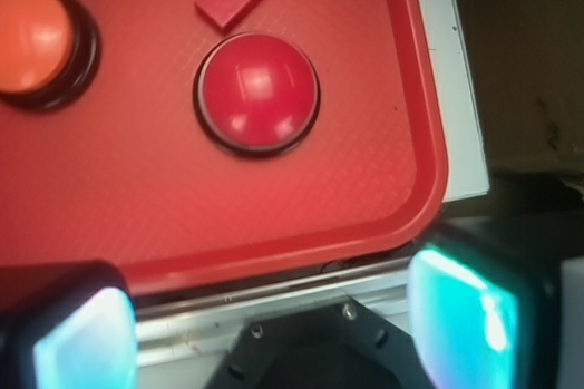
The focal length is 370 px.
the red button located at (258, 84) breadth (inches):
3.2
3D dist the red button located at (258, 84) to the red tray located at (116, 178) (inches):
4.7
